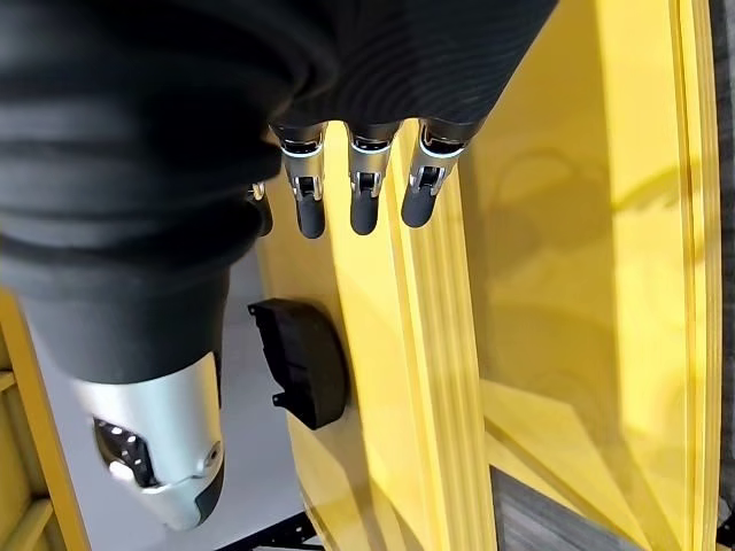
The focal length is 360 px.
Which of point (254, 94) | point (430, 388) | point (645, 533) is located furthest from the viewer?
point (645, 533)

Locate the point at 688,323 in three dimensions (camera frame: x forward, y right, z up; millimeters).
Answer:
(367, 343, -31)

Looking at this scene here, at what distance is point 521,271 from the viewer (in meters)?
0.533

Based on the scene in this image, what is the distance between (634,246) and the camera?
1.303ft

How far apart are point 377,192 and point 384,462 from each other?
21.7 cm

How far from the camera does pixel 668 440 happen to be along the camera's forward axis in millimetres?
403

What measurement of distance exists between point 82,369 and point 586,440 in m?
0.596

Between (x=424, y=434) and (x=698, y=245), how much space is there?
34.3 cm

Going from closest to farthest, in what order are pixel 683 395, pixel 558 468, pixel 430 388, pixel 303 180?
1. pixel 303 180
2. pixel 430 388
3. pixel 683 395
4. pixel 558 468

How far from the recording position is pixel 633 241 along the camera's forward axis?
398mm

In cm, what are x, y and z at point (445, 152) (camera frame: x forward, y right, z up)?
(11.8, 3.1, 4.6)

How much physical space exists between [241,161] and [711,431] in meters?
0.541

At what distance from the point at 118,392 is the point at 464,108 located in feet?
0.305

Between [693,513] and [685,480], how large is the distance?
3.9cm

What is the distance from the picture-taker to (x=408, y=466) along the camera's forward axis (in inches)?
9.72

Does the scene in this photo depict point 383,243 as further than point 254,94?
Yes

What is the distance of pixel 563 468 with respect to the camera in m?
0.536

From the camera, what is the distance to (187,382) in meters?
0.069

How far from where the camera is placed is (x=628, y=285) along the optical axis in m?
0.411

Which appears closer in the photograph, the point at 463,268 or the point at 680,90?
the point at 463,268

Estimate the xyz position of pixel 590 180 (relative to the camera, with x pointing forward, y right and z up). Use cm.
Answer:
(42.4, 28.0, 13.1)

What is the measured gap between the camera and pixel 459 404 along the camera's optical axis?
0.728 feet

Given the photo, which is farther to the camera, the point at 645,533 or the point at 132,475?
the point at 645,533
